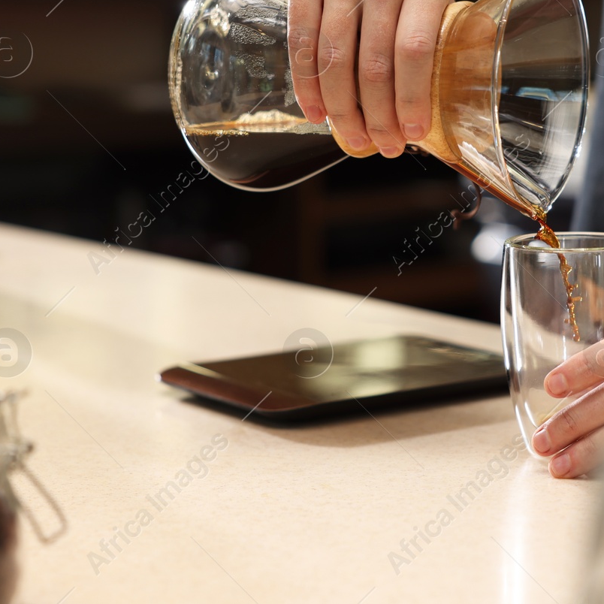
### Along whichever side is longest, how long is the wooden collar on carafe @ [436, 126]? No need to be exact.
9 cm

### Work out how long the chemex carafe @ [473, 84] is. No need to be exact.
22 cm

